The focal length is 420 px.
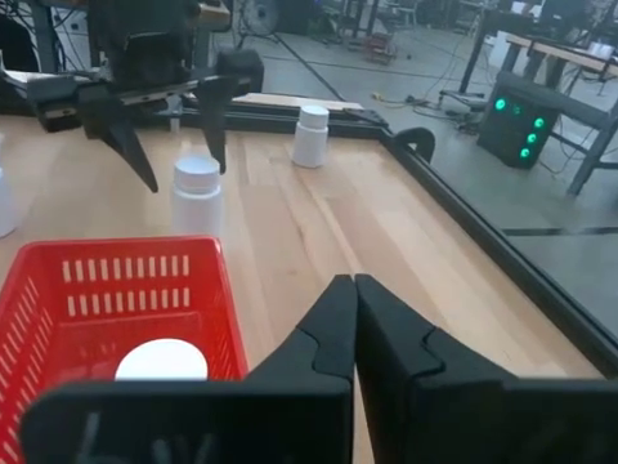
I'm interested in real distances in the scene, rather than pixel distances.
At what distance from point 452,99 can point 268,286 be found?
4064 millimetres

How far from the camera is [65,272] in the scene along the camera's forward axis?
255 millimetres

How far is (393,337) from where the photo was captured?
7.2cm

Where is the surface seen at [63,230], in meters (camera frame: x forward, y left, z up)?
(0.347, 0.203, 0.002)

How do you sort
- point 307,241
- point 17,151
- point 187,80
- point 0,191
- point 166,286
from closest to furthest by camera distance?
1. point 166,286
2. point 0,191
3. point 187,80
4. point 307,241
5. point 17,151

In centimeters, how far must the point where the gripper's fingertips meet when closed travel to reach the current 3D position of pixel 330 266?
25.6

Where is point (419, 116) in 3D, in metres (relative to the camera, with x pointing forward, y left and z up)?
(3.654, -0.968, 1.011)

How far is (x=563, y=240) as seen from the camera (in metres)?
2.341

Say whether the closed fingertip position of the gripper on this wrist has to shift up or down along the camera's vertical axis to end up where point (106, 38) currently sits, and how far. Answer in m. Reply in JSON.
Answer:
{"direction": "up", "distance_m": 0.161}

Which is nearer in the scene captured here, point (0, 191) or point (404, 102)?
point (0, 191)

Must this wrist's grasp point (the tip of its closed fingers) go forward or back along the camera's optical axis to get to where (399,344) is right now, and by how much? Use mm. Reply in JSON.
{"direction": "back", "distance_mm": 40}

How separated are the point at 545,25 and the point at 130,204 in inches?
144.16

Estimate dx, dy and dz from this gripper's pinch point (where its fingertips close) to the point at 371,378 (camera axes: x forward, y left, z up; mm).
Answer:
(-26, 0, -11)

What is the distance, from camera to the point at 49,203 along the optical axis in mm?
377

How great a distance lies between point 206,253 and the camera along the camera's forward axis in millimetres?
277

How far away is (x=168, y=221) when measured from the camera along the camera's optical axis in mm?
383

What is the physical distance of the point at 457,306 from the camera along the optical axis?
34.4cm

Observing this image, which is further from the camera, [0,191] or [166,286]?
[0,191]

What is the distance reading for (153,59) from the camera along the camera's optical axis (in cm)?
32.7

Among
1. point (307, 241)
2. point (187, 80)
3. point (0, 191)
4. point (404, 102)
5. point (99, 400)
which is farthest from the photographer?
point (404, 102)

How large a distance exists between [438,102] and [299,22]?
169.9 cm

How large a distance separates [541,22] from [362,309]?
3.859m

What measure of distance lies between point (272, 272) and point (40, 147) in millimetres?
315

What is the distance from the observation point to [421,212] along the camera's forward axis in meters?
0.480

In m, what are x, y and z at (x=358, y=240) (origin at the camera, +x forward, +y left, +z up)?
(0.407, -0.048, -0.008)

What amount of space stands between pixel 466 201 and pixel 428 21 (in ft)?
14.342

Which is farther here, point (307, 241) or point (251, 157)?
point (251, 157)
